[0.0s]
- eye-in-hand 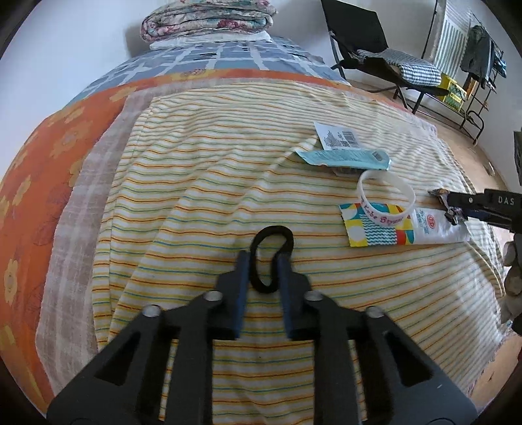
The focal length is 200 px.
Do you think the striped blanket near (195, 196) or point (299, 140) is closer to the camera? striped blanket near (195, 196)
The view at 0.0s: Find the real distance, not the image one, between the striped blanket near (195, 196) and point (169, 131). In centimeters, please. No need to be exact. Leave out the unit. 10
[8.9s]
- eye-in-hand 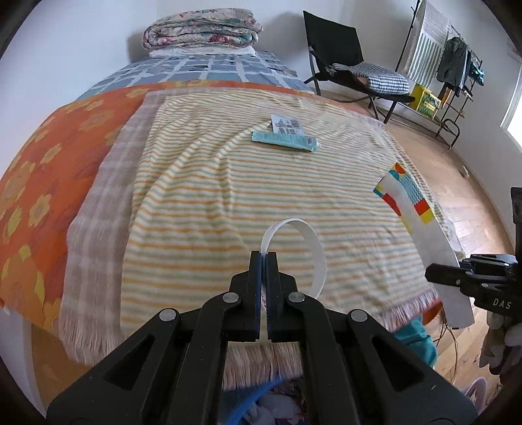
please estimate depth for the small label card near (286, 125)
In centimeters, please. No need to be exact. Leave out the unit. 35
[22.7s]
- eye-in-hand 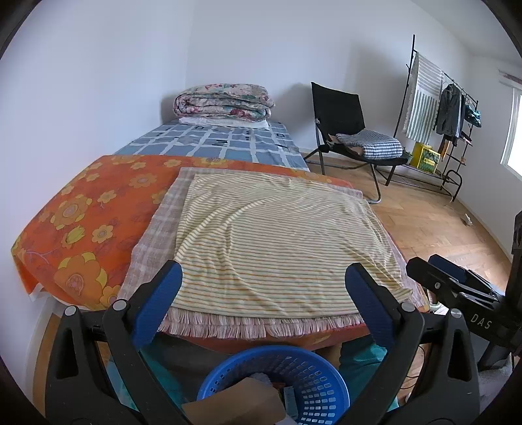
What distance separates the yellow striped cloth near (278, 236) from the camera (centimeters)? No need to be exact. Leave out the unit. 45
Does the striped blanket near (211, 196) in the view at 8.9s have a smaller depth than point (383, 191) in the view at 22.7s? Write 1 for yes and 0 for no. 1
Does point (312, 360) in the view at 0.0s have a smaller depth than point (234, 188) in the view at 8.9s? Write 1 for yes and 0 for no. 1
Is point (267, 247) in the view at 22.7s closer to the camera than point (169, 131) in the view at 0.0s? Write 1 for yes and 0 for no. 0
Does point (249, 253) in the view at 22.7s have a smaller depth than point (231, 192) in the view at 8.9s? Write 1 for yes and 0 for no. 0
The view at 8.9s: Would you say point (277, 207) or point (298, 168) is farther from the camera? point (298, 168)
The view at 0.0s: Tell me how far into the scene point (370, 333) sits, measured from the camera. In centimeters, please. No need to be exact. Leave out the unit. 5
